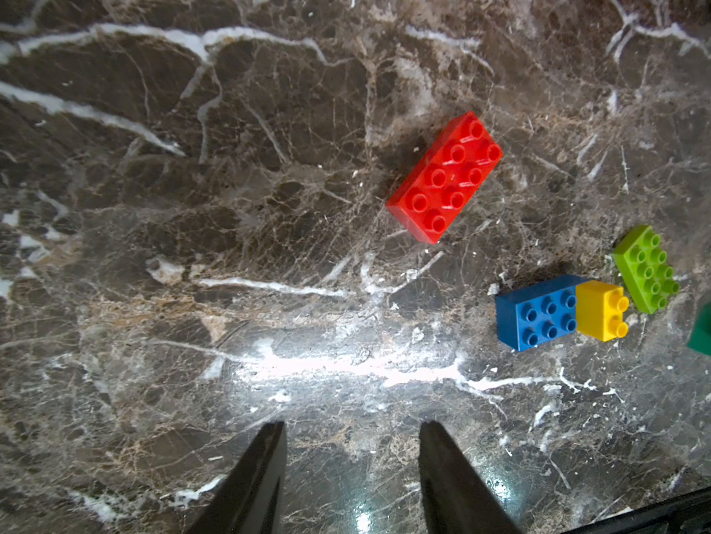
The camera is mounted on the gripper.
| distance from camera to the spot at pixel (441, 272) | 196 mm. |
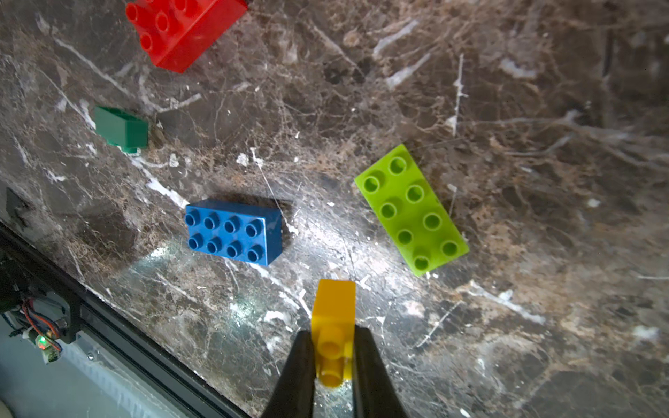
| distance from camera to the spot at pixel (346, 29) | 124 mm. |
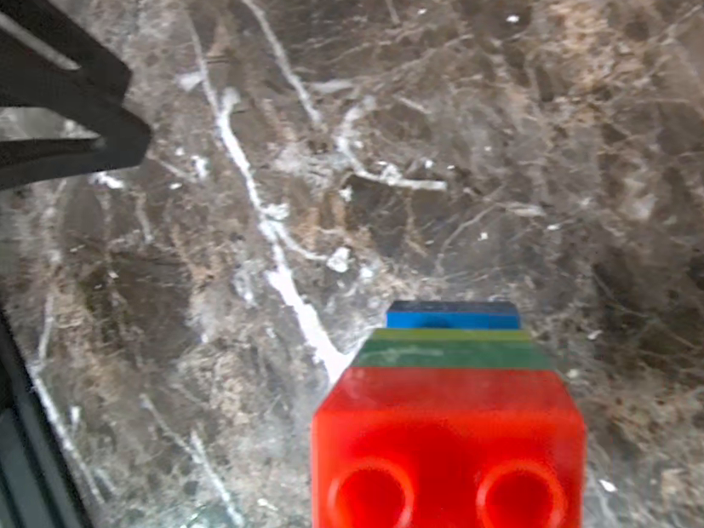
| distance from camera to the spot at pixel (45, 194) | 361 mm. |
